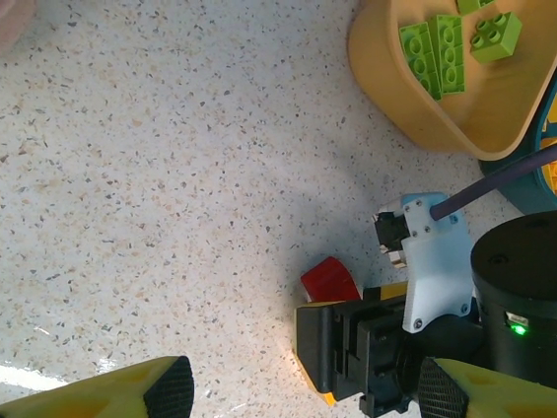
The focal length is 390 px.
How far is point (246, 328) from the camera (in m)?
0.28
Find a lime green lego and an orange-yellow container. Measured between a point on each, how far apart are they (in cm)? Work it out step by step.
Lime green lego: pixel (494, 41), depth ≈ 33.7 cm
Orange-yellow container: pixel (483, 122), depth ≈ 34.8 cm
Offset across the image ≈ 6.9 cm
Depth offset = 34.8 − 33.7 = 1.1 cm
Distance = √(offset across the image² + depth offset²) = √(6.9² + 1.1²) = 7.0 cm
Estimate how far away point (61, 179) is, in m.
0.21
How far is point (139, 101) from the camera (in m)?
0.23
